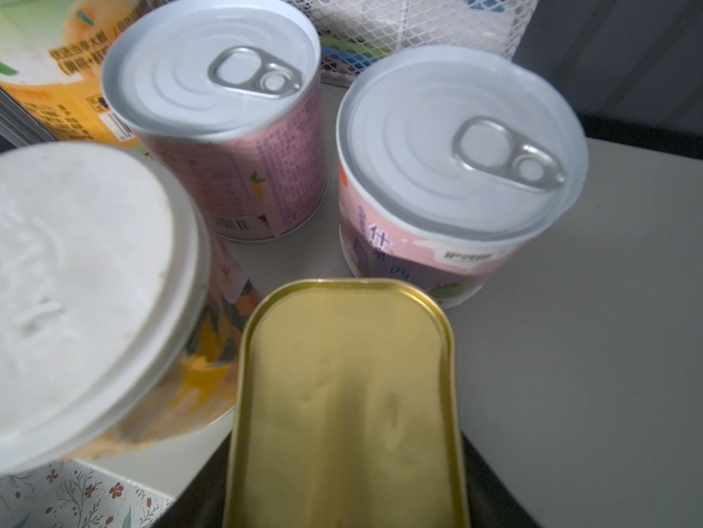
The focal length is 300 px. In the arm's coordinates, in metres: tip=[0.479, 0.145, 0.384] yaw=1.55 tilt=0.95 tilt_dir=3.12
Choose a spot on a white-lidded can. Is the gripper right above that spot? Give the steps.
White-lidded can: at (55, 284)
Going straight down, the gripper lands at: (344, 425)
Error right in the picture ≈ -0.056 m
Error up in the picture ≈ 0.024 m
Picture right, in the arm's axes = (cos(yaw), sin(yaw)) = (cos(1.55), sin(1.55)) = (0.021, 1.000)
Picture up, in the arm's axes = (-sin(yaw), cos(yaw)) = (-1.000, 0.021)
Move = error right × picture right + error up × picture up = -0.056 × (0.021, 1.000) + 0.024 × (-1.000, 0.021) = (-0.025, -0.055) m
Goal = tip + move = (0.479, 0.145) + (-0.025, -0.055) = (0.454, 0.090) m
Length of the move = √((-0.025)² + (-0.055)²) = 0.060 m
Lined up (within 0.02 m)? 0.060 ≥ 0.02, so no
